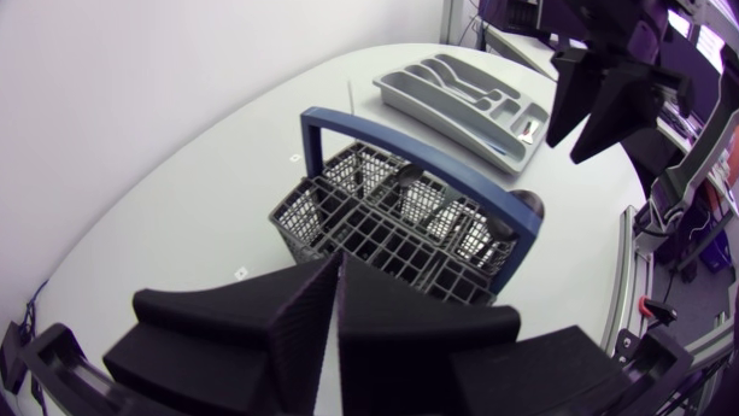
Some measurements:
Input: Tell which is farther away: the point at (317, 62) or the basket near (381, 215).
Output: The point at (317, 62).
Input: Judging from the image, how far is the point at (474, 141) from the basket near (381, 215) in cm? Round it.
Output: Around 29 cm.
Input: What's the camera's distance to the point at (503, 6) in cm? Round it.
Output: Around 93 cm.
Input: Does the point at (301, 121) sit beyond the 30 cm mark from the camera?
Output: No.
